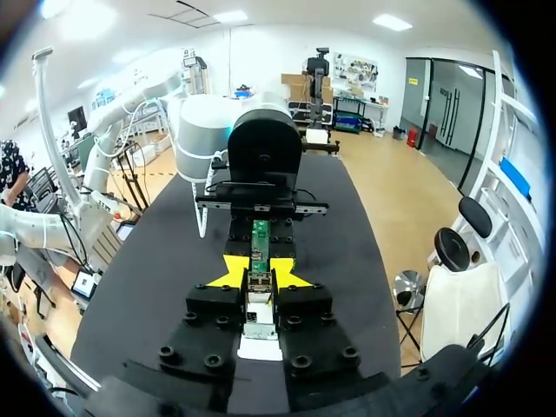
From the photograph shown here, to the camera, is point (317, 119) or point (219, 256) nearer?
point (219, 256)

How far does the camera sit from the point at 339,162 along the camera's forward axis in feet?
2.33

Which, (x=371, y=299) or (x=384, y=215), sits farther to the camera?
(x=384, y=215)

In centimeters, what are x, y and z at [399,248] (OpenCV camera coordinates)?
(108.7, 37.2, 118.2)

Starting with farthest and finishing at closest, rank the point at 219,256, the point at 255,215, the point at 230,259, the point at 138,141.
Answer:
the point at 138,141
the point at 219,256
the point at 255,215
the point at 230,259

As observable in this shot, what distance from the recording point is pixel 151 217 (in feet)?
1.58

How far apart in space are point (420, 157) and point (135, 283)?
406.2 centimetres

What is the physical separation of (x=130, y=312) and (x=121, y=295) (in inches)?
2.17

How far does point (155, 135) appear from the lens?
10.988ft

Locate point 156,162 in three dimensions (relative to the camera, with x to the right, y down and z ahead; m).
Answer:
(-1.804, -0.657, 2.589)

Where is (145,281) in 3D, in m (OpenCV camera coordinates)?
(-0.271, 0.178, 0.318)

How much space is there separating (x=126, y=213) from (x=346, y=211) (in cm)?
216.4

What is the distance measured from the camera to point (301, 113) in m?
2.93

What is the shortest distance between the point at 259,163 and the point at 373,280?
340 mm

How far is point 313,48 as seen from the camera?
2515 millimetres

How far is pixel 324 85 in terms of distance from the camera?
2.65 meters

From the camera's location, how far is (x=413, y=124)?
9.520 feet

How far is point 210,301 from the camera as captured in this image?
0.232 feet

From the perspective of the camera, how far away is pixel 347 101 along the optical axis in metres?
3.02

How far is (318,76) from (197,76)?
2.61 meters

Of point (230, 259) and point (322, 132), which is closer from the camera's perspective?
point (230, 259)

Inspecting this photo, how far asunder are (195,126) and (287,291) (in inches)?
10.91

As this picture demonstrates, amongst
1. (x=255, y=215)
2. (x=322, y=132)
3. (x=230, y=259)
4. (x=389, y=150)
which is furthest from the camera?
(x=389, y=150)
